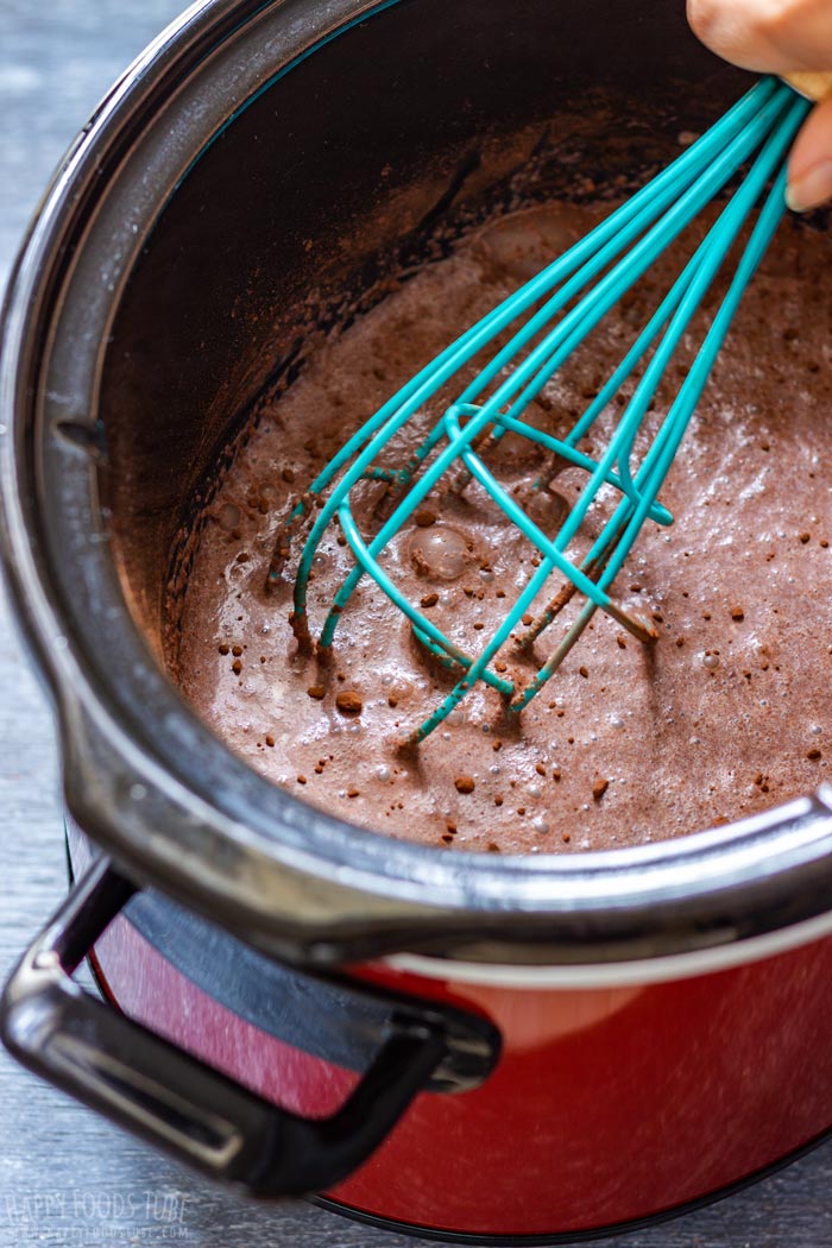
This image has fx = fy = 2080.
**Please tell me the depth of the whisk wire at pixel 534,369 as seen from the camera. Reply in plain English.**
The whisk wire at pixel 534,369 is at a depth of 16.4 inches.

